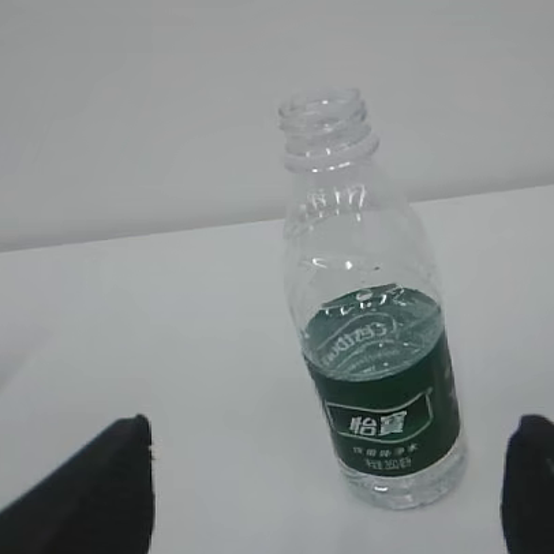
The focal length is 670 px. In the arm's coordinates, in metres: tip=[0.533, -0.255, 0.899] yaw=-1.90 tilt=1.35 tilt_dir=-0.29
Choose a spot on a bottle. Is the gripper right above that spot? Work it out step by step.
Bottle: at (374, 355)
Where the gripper would land: below the picture
Gap right in the picture ≈ 0.010 m
Gap up in the picture ≈ 0.102 m
Picture right, in the arm's axes = (cos(yaw), sin(yaw)) = (cos(-1.90), sin(-1.90)) = (-0.323, -0.946)
Picture up, in the arm's axes = (-sin(yaw), cos(yaw)) = (0.946, -0.323)
Move = gap right · picture right + gap up · picture up = 0.010 · (-0.323, -0.946) + 0.102 · (0.946, -0.323) = (0.093, -0.042) m
New position = tip + move = (0.533, -0.255) + (0.093, -0.042) = (0.626, -0.297) m
Length of the move = √(0.093² + (-0.042)²) = 0.102 m
Lined up (within 0.02 m)? 0.102 ≥ 0.02, so no
